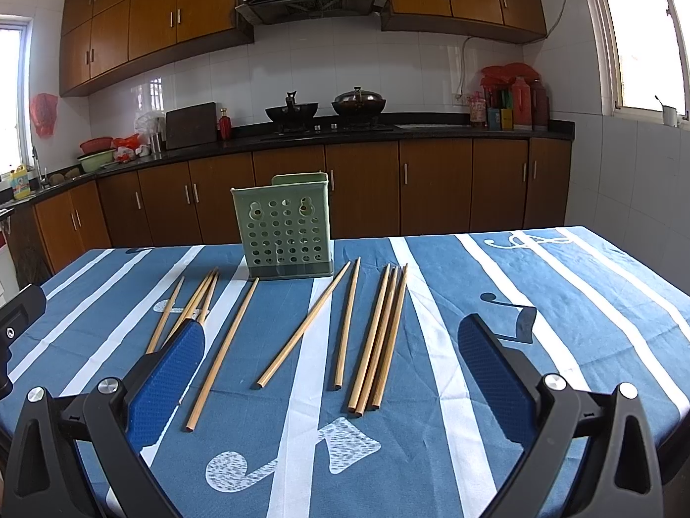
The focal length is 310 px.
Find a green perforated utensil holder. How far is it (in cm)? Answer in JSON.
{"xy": [284, 219], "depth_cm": 41.1}
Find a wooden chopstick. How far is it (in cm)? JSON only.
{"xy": [278, 360], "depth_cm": 27.8}
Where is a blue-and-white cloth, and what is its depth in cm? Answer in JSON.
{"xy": [276, 465], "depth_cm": 17.5}
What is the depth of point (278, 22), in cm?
171.1
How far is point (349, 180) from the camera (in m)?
1.541
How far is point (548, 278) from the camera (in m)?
0.375
